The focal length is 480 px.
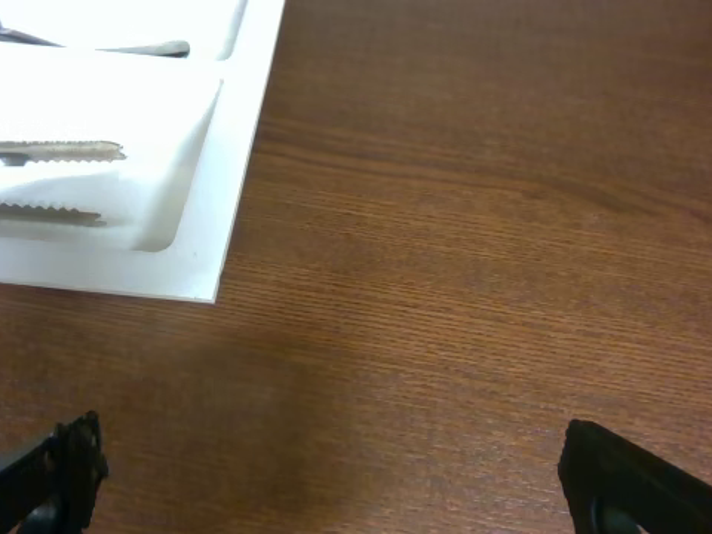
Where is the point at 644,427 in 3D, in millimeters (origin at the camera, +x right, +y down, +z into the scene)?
(116, 65, 200)

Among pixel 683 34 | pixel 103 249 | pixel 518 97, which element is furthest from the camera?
pixel 683 34

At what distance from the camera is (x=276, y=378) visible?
0.195 m

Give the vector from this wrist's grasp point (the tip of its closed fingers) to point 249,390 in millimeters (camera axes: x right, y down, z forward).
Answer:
(-37, 15, 97)

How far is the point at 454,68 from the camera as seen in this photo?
306 mm

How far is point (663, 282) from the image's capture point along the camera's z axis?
0.237m

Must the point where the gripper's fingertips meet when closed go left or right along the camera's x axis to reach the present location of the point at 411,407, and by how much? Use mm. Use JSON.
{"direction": "right", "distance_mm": 28}

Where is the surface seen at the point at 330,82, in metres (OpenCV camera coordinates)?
(-0.016, -0.112, 0.290)

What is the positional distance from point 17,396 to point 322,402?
4.76 inches

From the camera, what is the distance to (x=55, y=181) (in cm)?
22.6

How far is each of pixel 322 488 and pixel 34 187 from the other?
193mm

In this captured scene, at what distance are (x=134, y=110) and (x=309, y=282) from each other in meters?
0.118

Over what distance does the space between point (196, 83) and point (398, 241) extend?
118 millimetres

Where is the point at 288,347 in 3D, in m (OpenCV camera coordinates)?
(-0.029, 0.034, 0.203)

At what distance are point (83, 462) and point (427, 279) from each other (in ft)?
0.545

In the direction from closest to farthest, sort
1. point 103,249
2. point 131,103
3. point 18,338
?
point 103,249
point 18,338
point 131,103

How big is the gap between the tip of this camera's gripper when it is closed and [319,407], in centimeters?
10.0

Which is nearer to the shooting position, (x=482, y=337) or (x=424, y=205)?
(x=482, y=337)

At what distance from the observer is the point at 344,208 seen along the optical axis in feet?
0.795

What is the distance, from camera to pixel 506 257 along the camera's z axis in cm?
23.7

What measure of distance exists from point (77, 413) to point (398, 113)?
0.221 meters

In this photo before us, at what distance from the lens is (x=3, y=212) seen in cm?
21.0

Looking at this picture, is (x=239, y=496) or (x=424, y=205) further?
(x=424, y=205)

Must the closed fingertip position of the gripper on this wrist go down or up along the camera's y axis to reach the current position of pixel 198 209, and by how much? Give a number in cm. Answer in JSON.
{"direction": "up", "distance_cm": 5.5}

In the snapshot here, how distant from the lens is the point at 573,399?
0.204 metres

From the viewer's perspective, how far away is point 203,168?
0.180 metres
